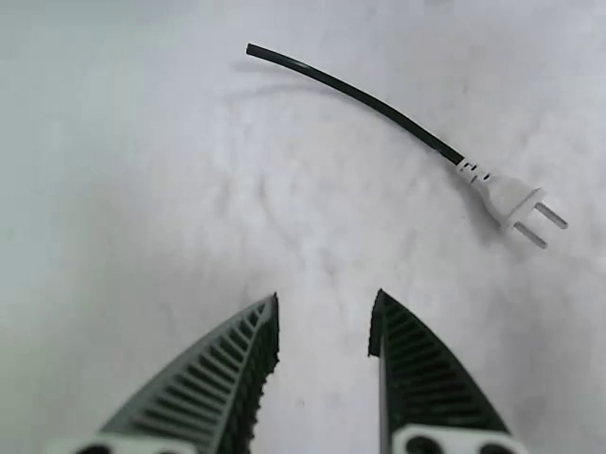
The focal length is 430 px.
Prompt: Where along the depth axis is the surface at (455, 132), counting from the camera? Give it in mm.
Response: 213 millimetres

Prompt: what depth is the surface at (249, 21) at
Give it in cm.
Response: 25.5 centimetres

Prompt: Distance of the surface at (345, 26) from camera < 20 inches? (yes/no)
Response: yes

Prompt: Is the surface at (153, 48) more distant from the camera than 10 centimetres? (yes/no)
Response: yes

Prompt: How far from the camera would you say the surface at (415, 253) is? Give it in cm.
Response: 19.8 centimetres

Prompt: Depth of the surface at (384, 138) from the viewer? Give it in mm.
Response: 218 millimetres

